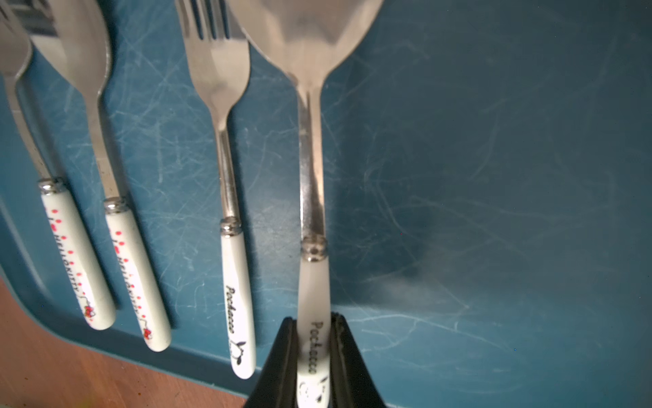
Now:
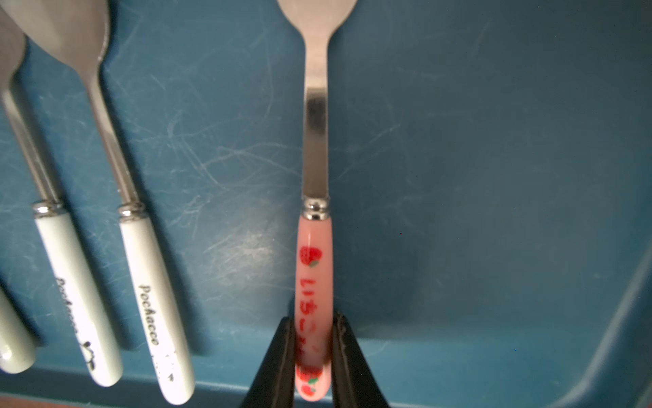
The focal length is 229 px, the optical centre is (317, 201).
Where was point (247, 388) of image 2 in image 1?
hidden
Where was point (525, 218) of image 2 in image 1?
out of view
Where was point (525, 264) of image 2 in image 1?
out of view
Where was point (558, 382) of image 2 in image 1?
out of view
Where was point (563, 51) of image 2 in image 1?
out of view
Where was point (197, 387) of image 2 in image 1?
hidden
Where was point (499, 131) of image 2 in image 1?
out of view
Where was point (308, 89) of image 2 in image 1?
moved
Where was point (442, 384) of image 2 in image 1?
out of view
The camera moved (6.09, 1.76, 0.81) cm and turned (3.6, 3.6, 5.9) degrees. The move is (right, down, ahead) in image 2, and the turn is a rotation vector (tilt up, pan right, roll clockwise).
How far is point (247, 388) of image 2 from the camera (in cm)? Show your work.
Match in image 1: hidden, so can't triangulate
Depth by eye: about 11.2 cm
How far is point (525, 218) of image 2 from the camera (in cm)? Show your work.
Match in image 1: out of view, so can't triangulate
Depth by eye: about 7.8 cm
